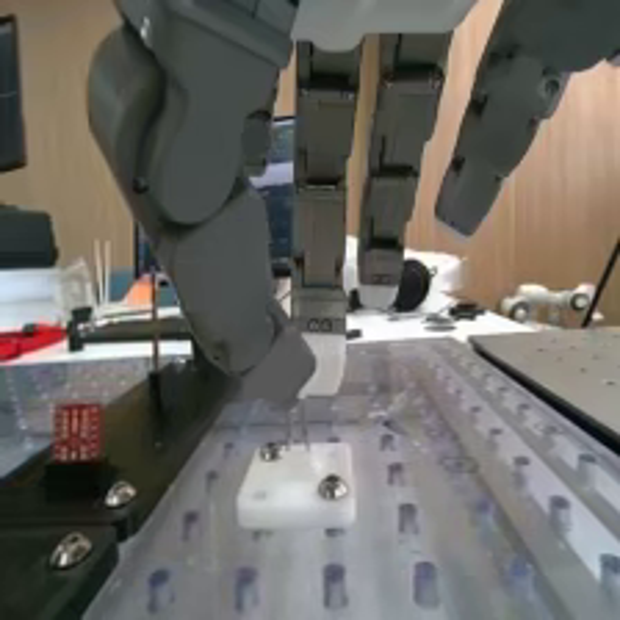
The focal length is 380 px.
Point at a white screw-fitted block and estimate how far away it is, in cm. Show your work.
Position in the image: (289, 505)
Endpoints: (241, 488), (351, 484)
Size in pixels = sqrt((351 - 241)^2 + (488 - 484)^2) = 110 px
Physical size ≈ 3.8 cm
Depth = focal length * physical size / size in pixels = 380 * 3.8 / 110 = 13.1 cm
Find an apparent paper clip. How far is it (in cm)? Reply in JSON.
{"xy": [303, 422], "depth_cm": 20.1}
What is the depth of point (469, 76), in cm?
237.5
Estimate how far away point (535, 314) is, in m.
2.434
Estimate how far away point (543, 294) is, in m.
2.236
